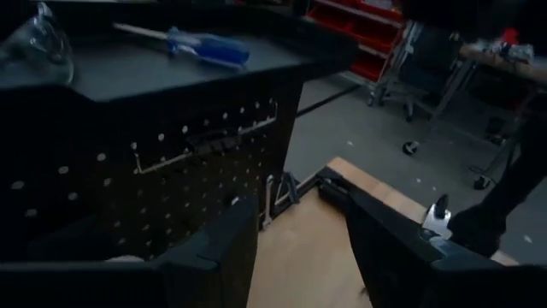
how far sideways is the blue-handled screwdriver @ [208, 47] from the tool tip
3.4 in to the left
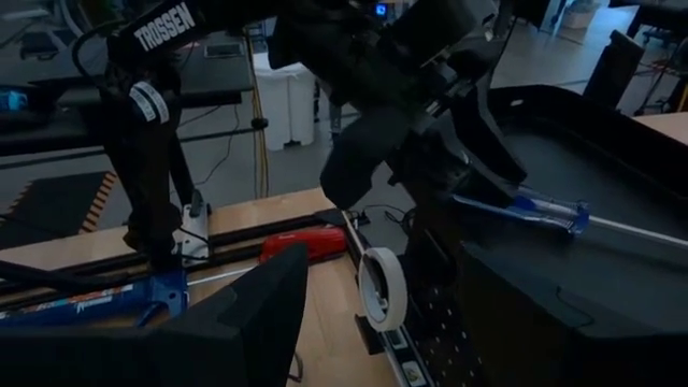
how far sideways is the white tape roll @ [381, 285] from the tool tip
1.2 in to the right
